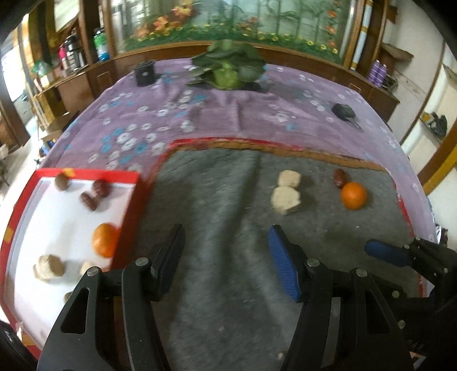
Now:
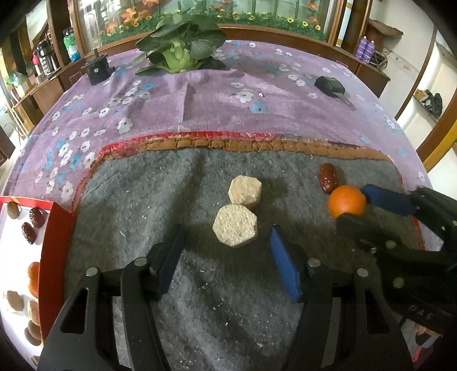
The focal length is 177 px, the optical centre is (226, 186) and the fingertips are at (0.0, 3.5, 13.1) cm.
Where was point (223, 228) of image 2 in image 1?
[278, 199]
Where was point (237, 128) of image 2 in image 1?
[280, 140]
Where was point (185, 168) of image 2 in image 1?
[250, 162]
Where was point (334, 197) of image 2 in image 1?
[344, 190]
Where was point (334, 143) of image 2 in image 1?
[345, 156]
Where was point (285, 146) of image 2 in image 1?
[312, 155]
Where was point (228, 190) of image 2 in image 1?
[278, 178]
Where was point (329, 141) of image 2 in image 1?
[341, 154]
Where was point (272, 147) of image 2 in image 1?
[303, 155]
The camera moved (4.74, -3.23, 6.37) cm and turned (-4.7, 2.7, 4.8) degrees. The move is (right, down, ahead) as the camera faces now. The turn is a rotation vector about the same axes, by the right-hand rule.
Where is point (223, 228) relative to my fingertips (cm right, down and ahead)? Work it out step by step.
Same point in image 1: (278, 199)
Lens distortion: small
With the camera's turn undone = (278, 199) rotated by (4.7, -2.7, -4.8) degrees = (269, 180)
Disparity in y = 180 - 228 = -48 px
Pixels from centre = 180 - 186 = -6 px
Depth = (focal length * move down - pixels from centre * move ahead) / disparity = (177 * (-3.23) - (-6) * 6.37) / (-48) = (-571.71 - (-38.22)) / (-48) = -533.49 / (-48) = 11.1 cm
Right of the camera = (x - centre x) * depth / focal length = (223 - 226) * 11.1 / 177 = -0.2 cm
Down from the camera = (y - centre y) * depth / focal length = (228 - 186) * 11.1 / 177 = 2.6 cm
From the fingertips = (right, down, depth) - fingertips = (-0.2, 2.6, 11.1) - (0.0, 3.5, 13.1) = (-0.2, -0.9, -2.0) cm
Would closing now pinch that exact spot? maybe
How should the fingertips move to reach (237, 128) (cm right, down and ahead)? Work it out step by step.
Same point in image 1: (280, 140)
Lens distortion: too large to triangulate
Depth by eye: about 17.0 cm
Right of the camera: about 1.1 cm
Down from the camera: about -5.8 cm
From the fingertips = (right, down, depth) - fingertips = (1.1, -5.8, 17.0) - (0.0, 3.5, 13.1) = (1.1, -9.3, 3.9) cm
Would closing now pinch that exact spot? no
